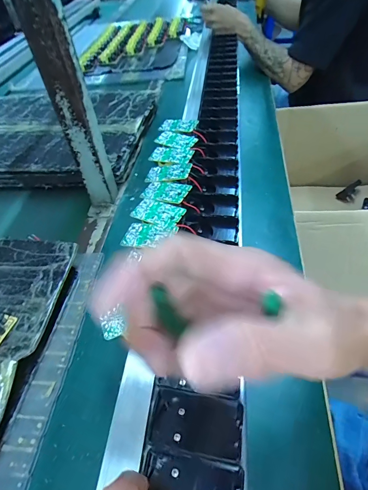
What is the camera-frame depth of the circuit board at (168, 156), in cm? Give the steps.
Opposite edges: (151, 154), (191, 158)
Physical span across the line of sight ≈ 6.1 cm
Span in the image = √((191 − 151)² + (158 − 154)²) = 40 px
Focal length ≈ 310 px
Distance from the camera = focal length × physical span ÷ span in the image = 310 × 6.1 ÷ 40 = 47.3 cm
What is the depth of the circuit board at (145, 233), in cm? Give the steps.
Opposite edges: (120, 245), (177, 228)
Physical span across the line of sight ≈ 6.9 cm
Span in the image = √((177 − 120)² + (245 − 228)²) = 59 px
Distance from the camera = focal length × physical span ÷ span in the image = 310 × 6.9 ÷ 59 = 36.3 cm
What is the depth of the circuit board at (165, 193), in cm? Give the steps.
Opposite edges: (140, 196), (191, 186)
Physical span across the line of sight ≈ 6.9 cm
Span in the image = √((191 − 140)² + (196 − 186)²) = 52 px
Distance from the camera = focal length × physical span ÷ span in the image = 310 × 6.9 ÷ 52 = 41.1 cm
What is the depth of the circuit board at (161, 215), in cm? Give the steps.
Opposite edges: (135, 207), (180, 219)
Physical span across the line of sight ≈ 5.8 cm
Span in the image = √((180 − 135)² + (219 − 207)²) = 47 px
Distance from the camera = focal length × physical span ÷ span in the image = 310 × 5.8 ÷ 47 = 38.3 cm
